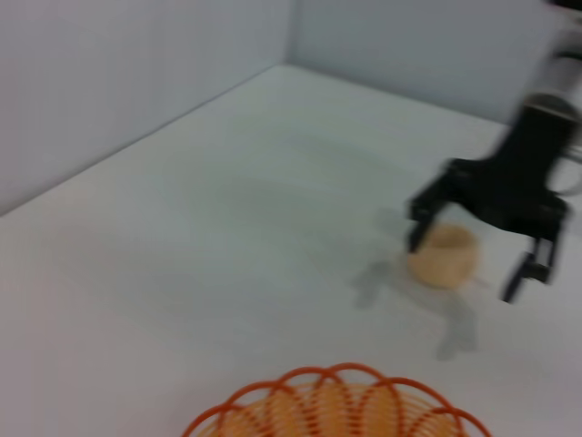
which is deeper the grey wall at (x=137, y=82) or the pastry at (x=443, y=258)

The grey wall.

how far away is the point at (x=180, y=44) from the camera in this shot
Use centimeters.

61.2 cm.

Estimate depth: the point at (x=265, y=82). Use centimeters.

82.7 cm.

the depth at the point at (x=38, y=252), in centimeters?

42.4 cm.

Report the depth value at the point at (x=295, y=146). Use centimeters.

65.9 cm.

between the point at (x=215, y=70) and the point at (x=539, y=399) which is further from camera

The point at (x=215, y=70).

Find the depth of the point at (x=216, y=289). Use centimeters.

42.3 cm.

